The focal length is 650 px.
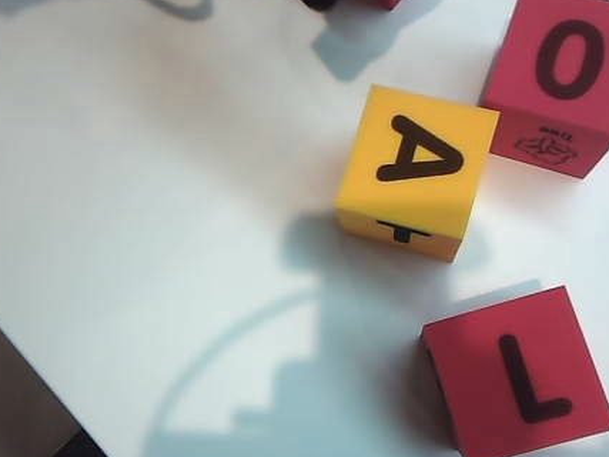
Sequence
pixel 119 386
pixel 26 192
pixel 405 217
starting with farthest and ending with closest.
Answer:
pixel 26 192 → pixel 119 386 → pixel 405 217

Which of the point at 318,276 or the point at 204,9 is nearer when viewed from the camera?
the point at 318,276

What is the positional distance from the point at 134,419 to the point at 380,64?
0.647 feet

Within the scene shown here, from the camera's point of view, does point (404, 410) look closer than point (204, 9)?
Yes

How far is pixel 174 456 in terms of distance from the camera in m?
0.281

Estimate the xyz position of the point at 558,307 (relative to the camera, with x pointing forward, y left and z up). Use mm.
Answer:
(224, -88, -27)

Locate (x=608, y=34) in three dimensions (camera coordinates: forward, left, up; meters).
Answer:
(0.243, -0.111, 0.071)

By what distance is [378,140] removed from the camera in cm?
24.7

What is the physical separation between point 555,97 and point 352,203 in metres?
0.083

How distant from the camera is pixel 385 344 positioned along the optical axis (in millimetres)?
279

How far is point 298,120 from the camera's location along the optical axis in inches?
12.12

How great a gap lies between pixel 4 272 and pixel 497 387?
23.2 centimetres

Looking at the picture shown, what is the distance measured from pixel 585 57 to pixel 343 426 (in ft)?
0.568

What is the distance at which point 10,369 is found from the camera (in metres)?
1.130

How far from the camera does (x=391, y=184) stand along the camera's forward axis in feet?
0.796

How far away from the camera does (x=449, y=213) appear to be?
237 mm

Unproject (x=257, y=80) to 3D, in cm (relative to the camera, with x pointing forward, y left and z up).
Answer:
(31.5, 2.3, 7.1)

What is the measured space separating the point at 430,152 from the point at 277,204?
3.31 inches

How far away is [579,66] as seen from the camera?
0.792 feet

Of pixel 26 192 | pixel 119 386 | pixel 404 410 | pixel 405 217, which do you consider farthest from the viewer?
pixel 26 192

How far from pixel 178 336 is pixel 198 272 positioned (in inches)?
1.21

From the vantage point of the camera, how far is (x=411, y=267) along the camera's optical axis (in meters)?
0.285

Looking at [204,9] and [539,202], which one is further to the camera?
[204,9]
